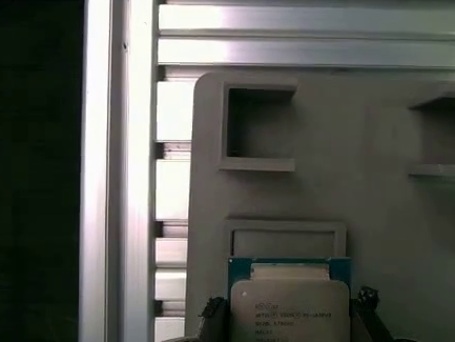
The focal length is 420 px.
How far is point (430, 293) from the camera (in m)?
0.209
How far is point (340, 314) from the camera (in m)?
0.149
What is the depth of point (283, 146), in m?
0.209
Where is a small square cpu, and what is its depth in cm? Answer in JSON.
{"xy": [290, 304], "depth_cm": 14.8}
